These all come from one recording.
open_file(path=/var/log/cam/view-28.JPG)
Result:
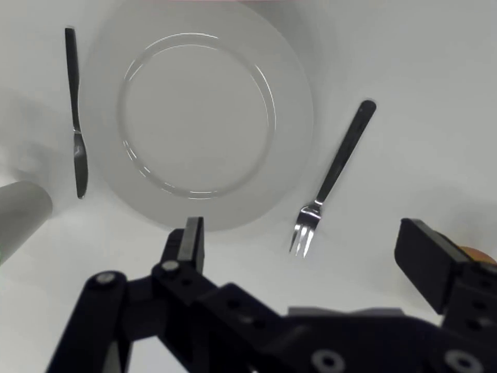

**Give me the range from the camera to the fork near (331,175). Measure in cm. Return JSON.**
{"estimate_cm": 39.9}

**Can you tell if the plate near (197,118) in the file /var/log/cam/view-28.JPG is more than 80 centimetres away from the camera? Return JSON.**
{"estimate": false}

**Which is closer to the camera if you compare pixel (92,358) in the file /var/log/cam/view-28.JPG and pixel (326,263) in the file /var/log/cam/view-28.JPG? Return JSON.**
{"estimate": "pixel (92,358) in the file /var/log/cam/view-28.JPG"}

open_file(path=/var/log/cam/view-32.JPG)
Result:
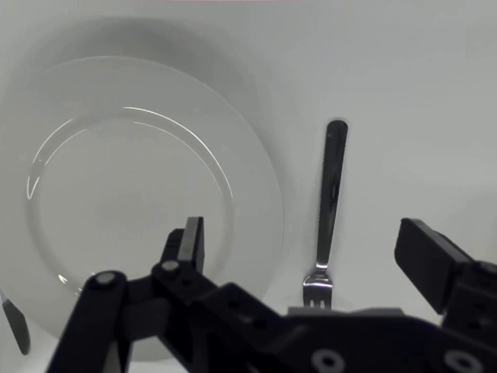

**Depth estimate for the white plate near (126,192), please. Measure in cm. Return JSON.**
{"estimate_cm": 29.3}

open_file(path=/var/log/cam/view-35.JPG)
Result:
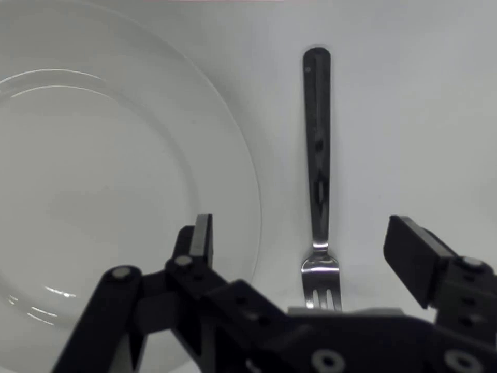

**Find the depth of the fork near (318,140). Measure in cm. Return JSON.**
{"estimate_cm": 21.9}

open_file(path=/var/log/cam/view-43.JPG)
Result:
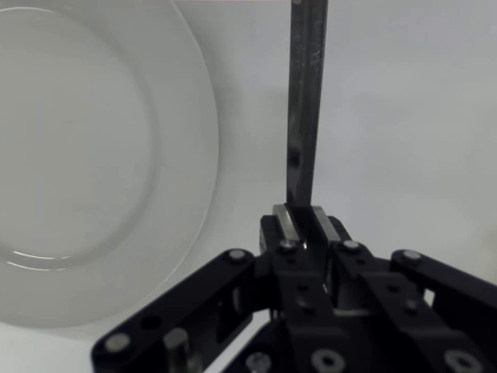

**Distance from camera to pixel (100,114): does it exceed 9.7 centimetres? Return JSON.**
{"estimate": true}

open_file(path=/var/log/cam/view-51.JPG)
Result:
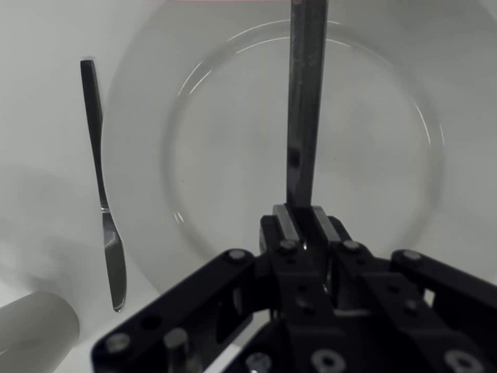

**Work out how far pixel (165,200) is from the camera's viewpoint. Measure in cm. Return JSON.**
{"estimate_cm": 25.4}

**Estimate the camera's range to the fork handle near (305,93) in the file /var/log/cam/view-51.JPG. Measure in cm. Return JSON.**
{"estimate_cm": 15.6}

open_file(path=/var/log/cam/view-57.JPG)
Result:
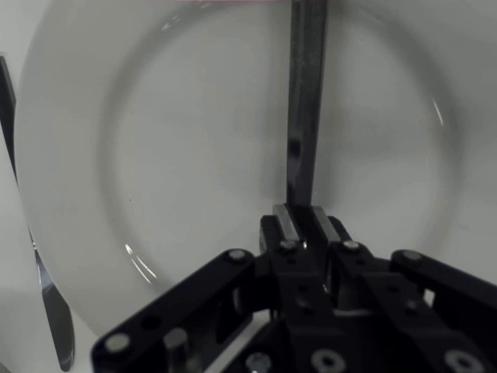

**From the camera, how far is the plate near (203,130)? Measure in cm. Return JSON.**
{"estimate_cm": 18.3}

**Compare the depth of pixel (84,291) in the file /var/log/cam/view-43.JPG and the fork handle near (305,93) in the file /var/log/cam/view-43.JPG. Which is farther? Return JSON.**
{"estimate": "pixel (84,291) in the file /var/log/cam/view-43.JPG"}

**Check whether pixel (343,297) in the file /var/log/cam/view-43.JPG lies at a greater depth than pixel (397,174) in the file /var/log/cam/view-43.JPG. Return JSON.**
{"estimate": false}

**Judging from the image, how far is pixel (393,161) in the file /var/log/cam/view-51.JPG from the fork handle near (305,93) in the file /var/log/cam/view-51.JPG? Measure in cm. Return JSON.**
{"estimate_cm": 9.4}

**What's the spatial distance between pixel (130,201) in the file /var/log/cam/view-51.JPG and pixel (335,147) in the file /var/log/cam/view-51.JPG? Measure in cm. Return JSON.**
{"estimate_cm": 14.6}

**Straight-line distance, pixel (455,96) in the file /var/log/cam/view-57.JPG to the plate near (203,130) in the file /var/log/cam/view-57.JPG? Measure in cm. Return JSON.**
{"estimate_cm": 11.5}

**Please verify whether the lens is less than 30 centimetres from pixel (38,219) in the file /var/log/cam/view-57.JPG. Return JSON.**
{"estimate": true}

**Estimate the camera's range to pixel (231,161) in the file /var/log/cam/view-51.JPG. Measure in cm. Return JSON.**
{"estimate_cm": 24.3}

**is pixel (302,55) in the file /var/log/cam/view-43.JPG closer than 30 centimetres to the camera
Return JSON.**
{"estimate": true}

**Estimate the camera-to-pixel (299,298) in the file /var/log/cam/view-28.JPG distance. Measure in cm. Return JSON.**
{"estimate_cm": 46.4}

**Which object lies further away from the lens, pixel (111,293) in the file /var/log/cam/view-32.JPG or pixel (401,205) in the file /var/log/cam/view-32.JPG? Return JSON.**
{"estimate": "pixel (401,205) in the file /var/log/cam/view-32.JPG"}

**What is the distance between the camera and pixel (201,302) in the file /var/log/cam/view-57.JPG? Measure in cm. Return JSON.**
{"estimate_cm": 9.5}

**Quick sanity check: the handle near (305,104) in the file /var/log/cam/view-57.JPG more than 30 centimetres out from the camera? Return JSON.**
{"estimate": false}

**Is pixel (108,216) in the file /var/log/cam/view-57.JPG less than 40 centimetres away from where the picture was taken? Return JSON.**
{"estimate": true}

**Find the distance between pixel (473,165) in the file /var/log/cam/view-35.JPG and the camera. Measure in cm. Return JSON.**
{"estimate_cm": 21.8}

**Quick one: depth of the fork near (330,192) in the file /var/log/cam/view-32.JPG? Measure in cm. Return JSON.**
{"estimate_cm": 29.0}

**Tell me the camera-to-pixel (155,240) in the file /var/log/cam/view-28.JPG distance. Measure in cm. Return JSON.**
{"estimate_cm": 46.1}

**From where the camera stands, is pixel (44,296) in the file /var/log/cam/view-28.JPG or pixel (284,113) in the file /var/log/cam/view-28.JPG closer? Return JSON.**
{"estimate": "pixel (284,113) in the file /var/log/cam/view-28.JPG"}

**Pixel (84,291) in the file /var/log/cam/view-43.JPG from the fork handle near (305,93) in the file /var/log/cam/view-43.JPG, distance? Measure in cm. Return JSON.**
{"estimate_cm": 19.6}

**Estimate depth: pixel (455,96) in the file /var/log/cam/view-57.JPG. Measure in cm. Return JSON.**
{"estimate_cm": 15.7}

